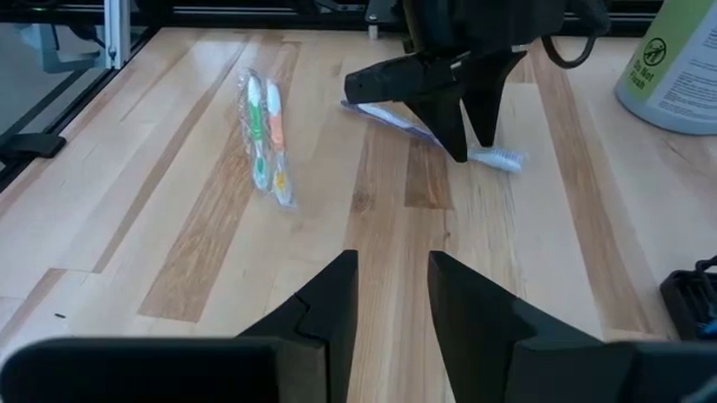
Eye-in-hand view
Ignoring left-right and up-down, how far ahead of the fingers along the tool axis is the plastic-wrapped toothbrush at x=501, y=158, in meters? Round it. Looks like 0.21 m.
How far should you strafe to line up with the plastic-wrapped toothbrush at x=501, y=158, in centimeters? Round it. About 11 cm to the right, I think.
